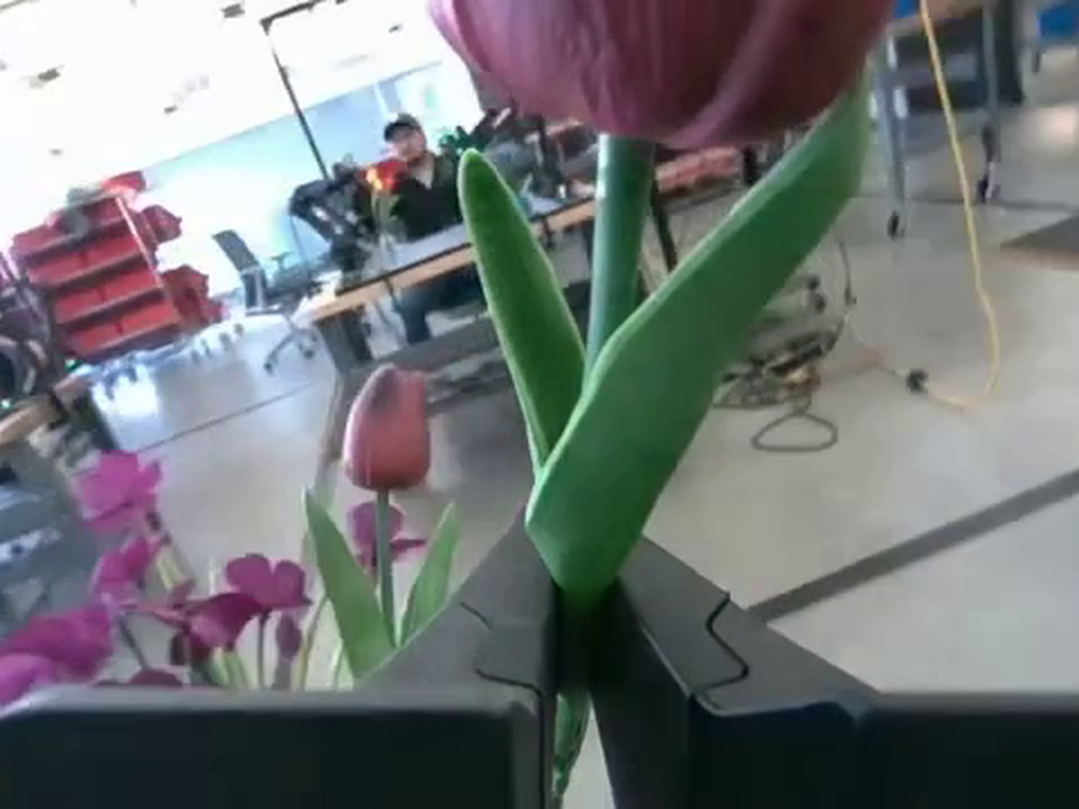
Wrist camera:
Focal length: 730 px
**To crop away whatever lies beyond the leaf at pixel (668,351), on the side opposite the bloom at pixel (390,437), which edge of the image would you trim, left or right?**
right

**If the bloom should be pushed toward the leaf, do the fingers go on its left or right side in the camera image?**
left

**Assuming the bloom and the leaf were identical in real size, which would cover more pixels, the bloom or the leaf?**
the leaf

